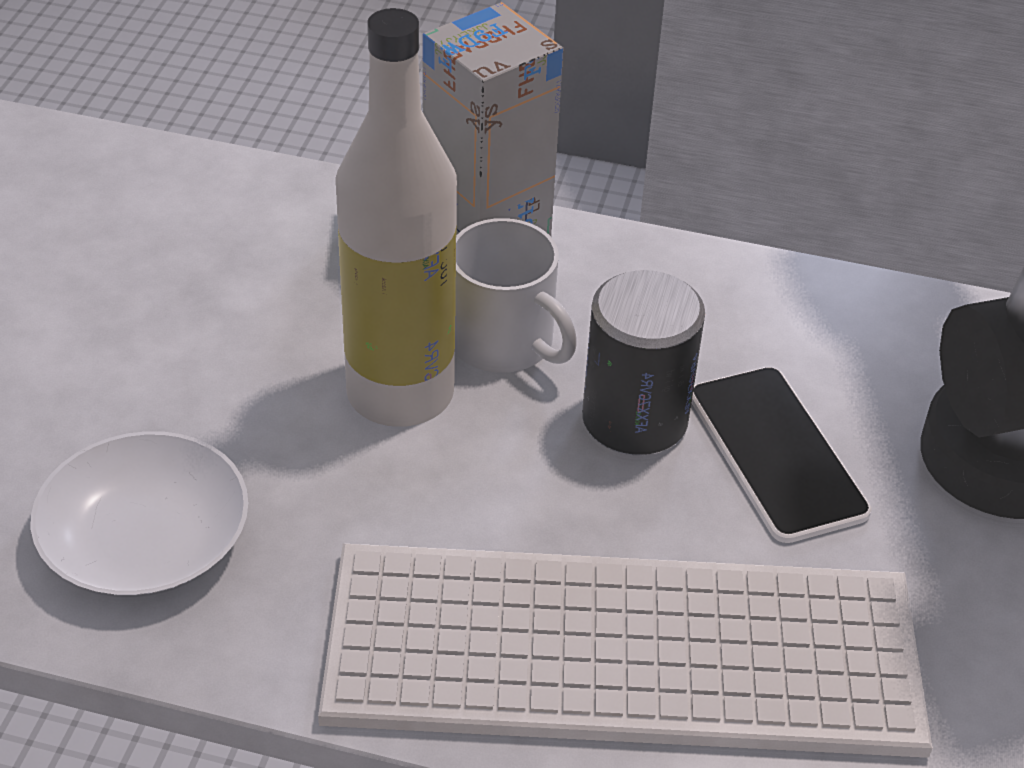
<question>Depth estimate for the bottle near x=397, y=241, please.
A. 52.1cm B. 36.7cm C. 74.0cm D. 105.2cm</question>
<answer>D. 105.2cm</answer>
<question>Depth estimate for the phone near x=779, y=455, please.
A. 115.2cm B. 178.1cm C. 74.5cm D. 275.3cm</question>
<answer>A. 115.2cm</answer>
<question>Depth estimate for the bowl near x=139, y=513, please.
A. 169.6cm B. 110.2cm</question>
<answer>B. 110.2cm</answer>
<question>Depth estimate for the can near x=642, y=361, please.
A. 54.2cm B. 109.0cm</question>
<answer>B. 109.0cm</answer>
<question>Depth estimate for the surface at x=439, y=328, please.
A. 69.8cm B. 112.1cm</question>
<answer>B. 112.1cm</answer>
